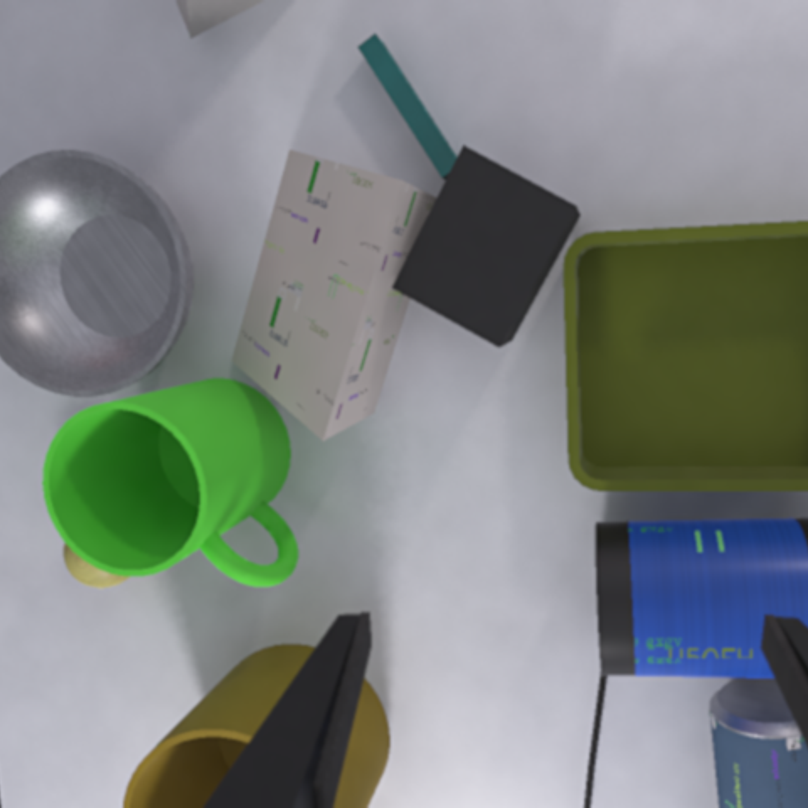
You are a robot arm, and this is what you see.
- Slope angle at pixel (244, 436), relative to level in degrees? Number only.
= 90
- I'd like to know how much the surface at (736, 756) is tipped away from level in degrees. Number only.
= 44
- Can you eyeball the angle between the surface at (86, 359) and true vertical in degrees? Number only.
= 43
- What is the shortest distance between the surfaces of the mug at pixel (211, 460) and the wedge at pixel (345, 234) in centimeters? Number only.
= 0.9
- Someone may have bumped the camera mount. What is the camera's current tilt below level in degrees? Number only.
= 73
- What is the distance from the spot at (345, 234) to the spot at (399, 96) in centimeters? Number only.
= 7.8
